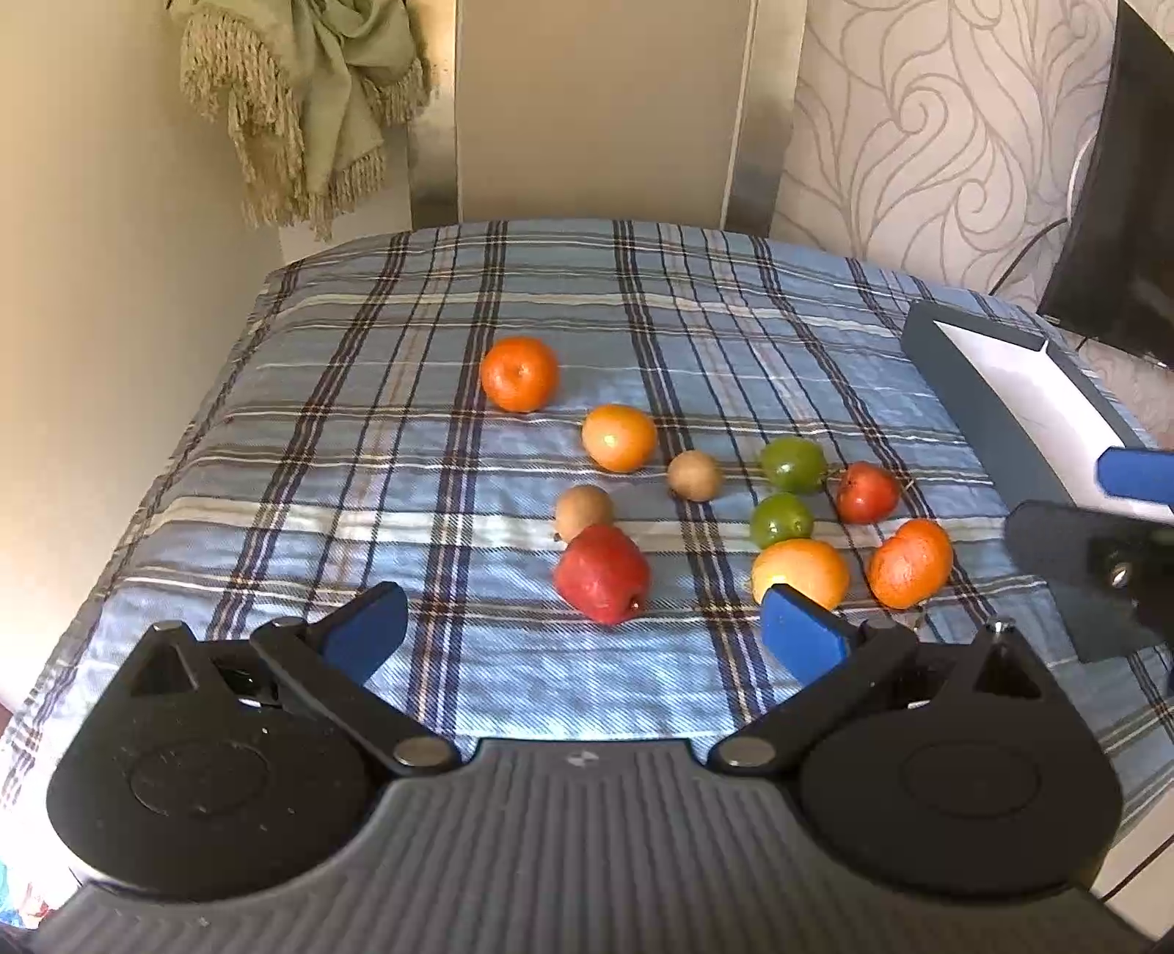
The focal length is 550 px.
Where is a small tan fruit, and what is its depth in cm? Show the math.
Location: (585, 505)
Edge pixels: (554, 521), (609, 497)
Size in pixels = √((609 − 554)² + (521 − 497)²) = 60 px
Real size ≈ 2.4 cm
Distance from the camera = focal length × real size ÷ size in pixels = 550 × 2.4 ÷ 60 = 22.0 cm
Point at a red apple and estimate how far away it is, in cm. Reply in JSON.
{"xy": [870, 492], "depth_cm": 22.4}
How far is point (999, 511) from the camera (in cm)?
24.8
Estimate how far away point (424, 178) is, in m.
0.49
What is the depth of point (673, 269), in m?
0.42
